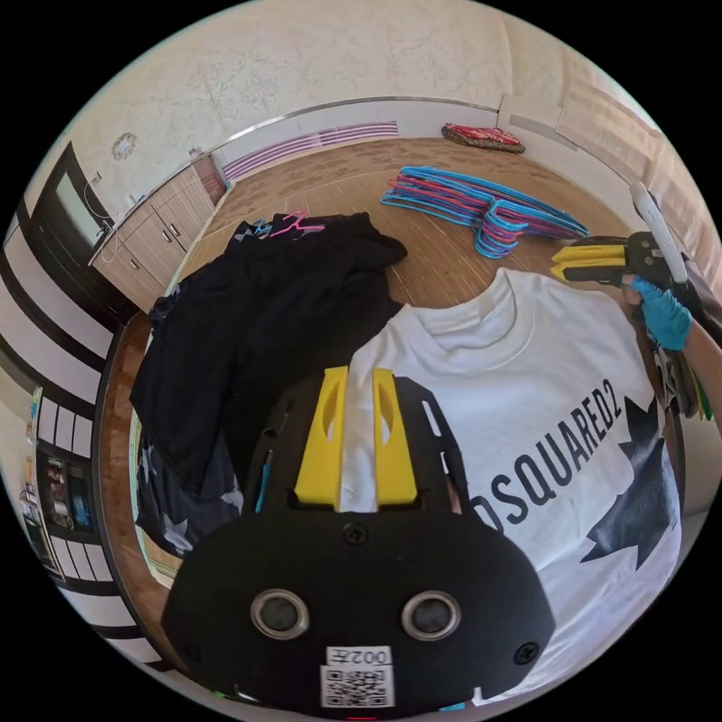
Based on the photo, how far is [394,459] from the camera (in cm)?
7.1

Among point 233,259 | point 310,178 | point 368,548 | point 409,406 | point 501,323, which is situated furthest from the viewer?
point 310,178

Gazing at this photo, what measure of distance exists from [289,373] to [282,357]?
2.5 centimetres

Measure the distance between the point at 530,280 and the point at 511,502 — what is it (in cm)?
31.0

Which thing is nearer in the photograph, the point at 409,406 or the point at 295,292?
the point at 409,406

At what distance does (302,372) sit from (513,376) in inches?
9.45

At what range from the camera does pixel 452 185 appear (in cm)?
30.5

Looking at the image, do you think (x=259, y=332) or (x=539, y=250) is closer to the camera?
(x=259, y=332)

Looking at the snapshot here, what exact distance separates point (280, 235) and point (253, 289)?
168mm

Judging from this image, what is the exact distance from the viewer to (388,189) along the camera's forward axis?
476 millimetres

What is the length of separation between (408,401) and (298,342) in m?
0.20

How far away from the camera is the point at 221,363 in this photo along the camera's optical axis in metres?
0.25

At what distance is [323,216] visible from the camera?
446 mm

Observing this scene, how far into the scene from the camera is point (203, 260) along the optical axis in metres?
0.48

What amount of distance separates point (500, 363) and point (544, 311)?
5.06 inches

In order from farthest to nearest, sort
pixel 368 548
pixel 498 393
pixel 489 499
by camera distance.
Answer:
pixel 498 393 → pixel 489 499 → pixel 368 548

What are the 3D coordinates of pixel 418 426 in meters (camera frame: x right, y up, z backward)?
(0.022, -0.025, -0.083)

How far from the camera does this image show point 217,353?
0.26 m

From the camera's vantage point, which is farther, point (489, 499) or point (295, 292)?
point (295, 292)

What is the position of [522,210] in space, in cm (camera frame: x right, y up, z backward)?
(28.9, 28.4, -26.1)

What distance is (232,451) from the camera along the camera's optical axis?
0.677 ft

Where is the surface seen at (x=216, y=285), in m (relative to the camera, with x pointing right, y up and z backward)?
(-0.297, 0.162, -0.348)

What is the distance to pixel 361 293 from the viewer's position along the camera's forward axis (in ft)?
0.89
